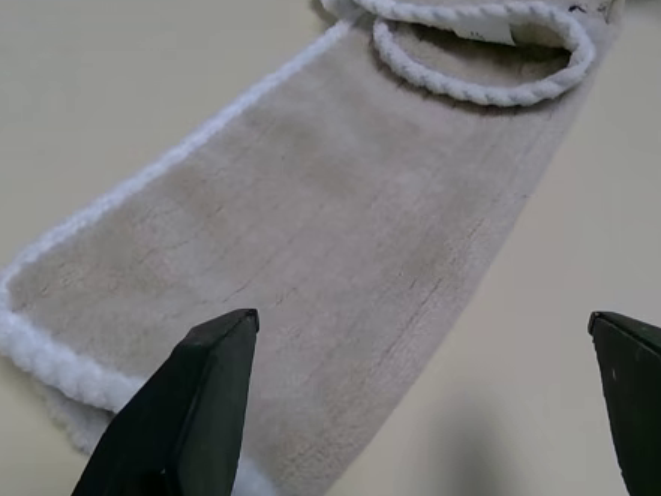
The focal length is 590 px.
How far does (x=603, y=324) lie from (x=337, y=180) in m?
0.128

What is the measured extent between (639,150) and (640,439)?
19.5 cm

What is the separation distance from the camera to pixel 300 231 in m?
0.204

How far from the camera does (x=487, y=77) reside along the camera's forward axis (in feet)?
0.866

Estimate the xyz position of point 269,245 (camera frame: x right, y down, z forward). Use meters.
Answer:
(-0.020, -0.001, 0.199)

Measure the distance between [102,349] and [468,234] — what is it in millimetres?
124

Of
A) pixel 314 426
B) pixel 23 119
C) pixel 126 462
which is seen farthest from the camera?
pixel 23 119

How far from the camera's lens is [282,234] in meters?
0.203

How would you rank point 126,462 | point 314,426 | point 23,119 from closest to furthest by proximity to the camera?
1. point 126,462
2. point 314,426
3. point 23,119

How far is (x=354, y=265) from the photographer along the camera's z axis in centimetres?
19.5

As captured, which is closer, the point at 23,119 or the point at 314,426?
the point at 314,426

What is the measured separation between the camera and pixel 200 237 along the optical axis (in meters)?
0.199

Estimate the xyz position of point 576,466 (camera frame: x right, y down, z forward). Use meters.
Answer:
(0.069, 0.062, 0.159)

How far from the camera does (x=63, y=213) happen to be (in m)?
0.205

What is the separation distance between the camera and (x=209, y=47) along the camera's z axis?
10.82 inches

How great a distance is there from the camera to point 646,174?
24.2cm

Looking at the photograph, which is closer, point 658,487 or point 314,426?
point 658,487

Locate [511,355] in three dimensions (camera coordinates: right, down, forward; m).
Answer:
(0.057, 0.034, 0.182)

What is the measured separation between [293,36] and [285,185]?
10.1 cm

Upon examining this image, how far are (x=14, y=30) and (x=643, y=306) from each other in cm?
28.6

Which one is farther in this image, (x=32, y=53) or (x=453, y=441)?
(x=32, y=53)

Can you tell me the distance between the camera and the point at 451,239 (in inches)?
8.13

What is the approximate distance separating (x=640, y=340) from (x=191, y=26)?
253 mm
